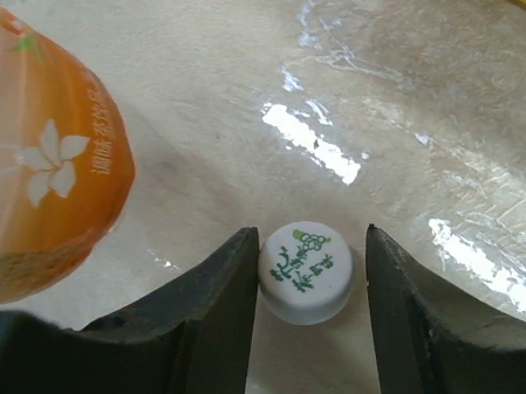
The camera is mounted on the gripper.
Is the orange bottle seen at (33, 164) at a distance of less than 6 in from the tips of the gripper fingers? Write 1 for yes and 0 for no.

1

